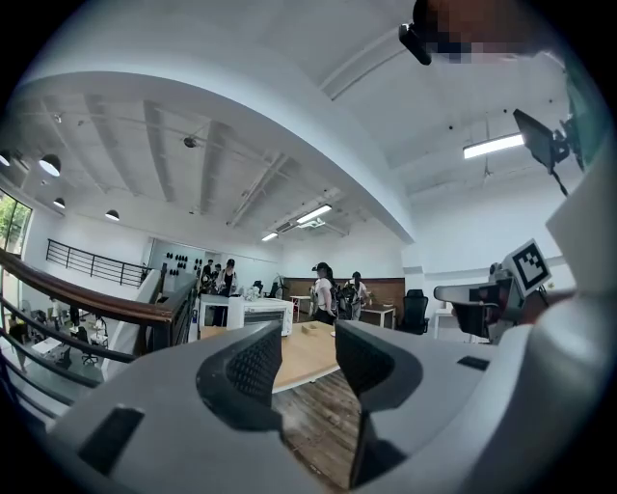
Input: Camera-to-spot at (208, 331) range? A rough figure will do.
Output: 3 feet or so.
Input: Which is closer to where the photo was taken from, the spot at (294, 199) or the spot at (358, 202)?
Output: the spot at (358, 202)
Input: Say which is more distant from the camera: the spot at (402, 145) or the spot at (415, 205).
Output: The spot at (415, 205) is the more distant one.
